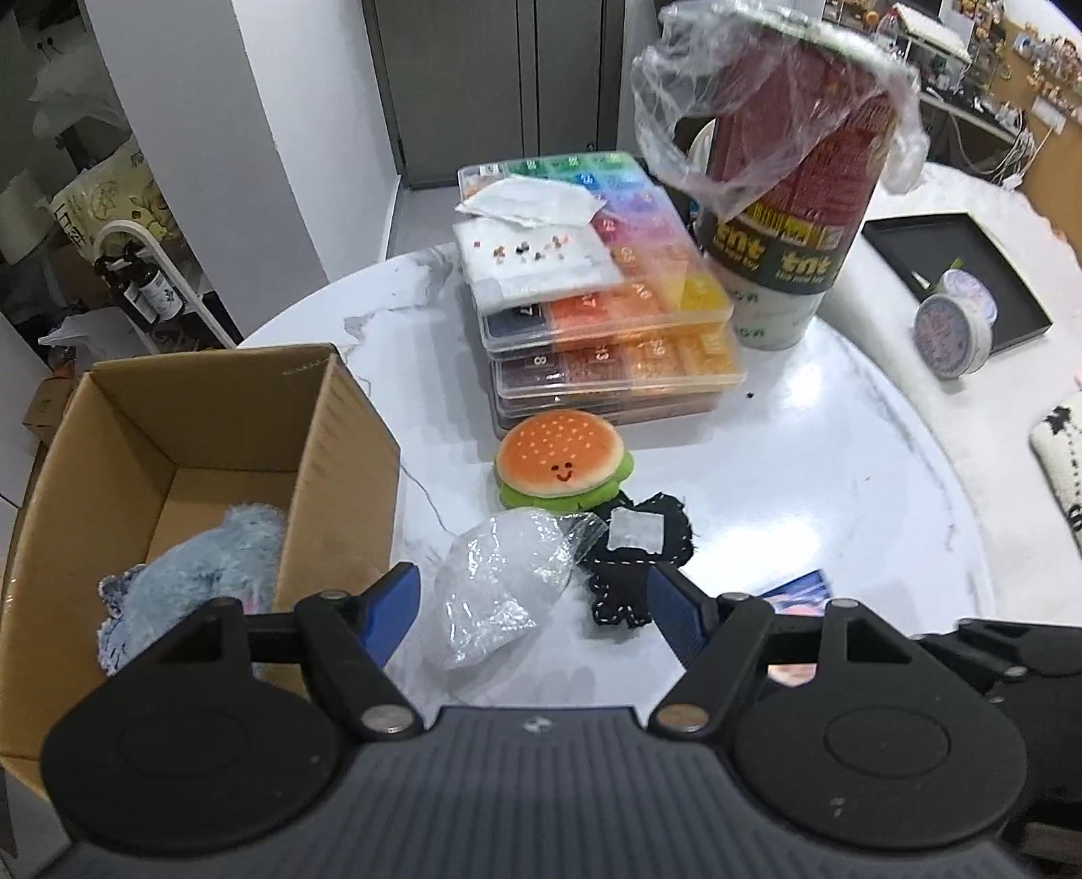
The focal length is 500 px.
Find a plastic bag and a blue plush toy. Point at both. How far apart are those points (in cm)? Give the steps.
Plastic bag: pixel (505, 572), depth ~ 17.7 cm
Blue plush toy: pixel (230, 560), depth ~ 16.9 cm
Gap in the image plane ~ 10.9 cm
Depth gap = 17.7 - 16.9 = 0.8 cm
Straight-line distance = sqrt(gap in the image plane**2 + depth gap**2) = sqrt(10.9**2 + 0.8**2) = 10.9 cm
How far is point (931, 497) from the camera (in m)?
0.244
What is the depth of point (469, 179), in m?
0.314
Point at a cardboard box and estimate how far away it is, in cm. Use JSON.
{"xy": [159, 443], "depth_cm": 23.0}
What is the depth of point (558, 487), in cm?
22.0
